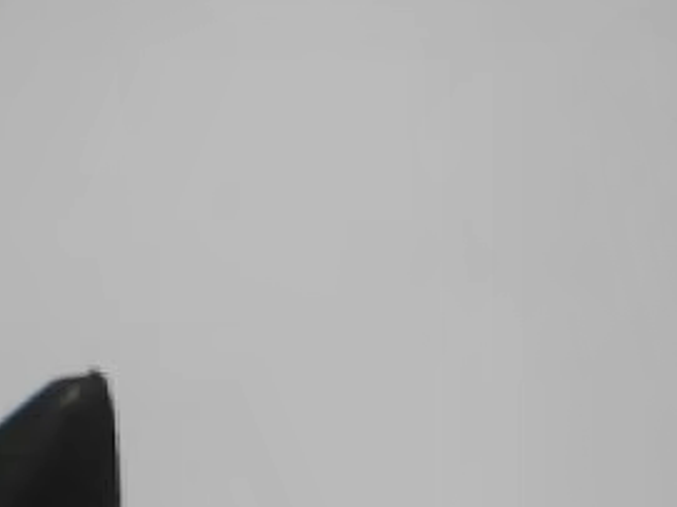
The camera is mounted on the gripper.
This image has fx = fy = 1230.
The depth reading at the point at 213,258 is 45.3 cm.
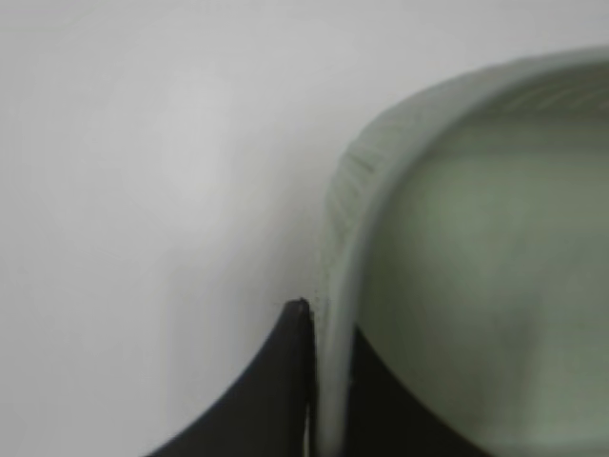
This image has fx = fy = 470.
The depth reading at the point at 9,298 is 20.6 cm.
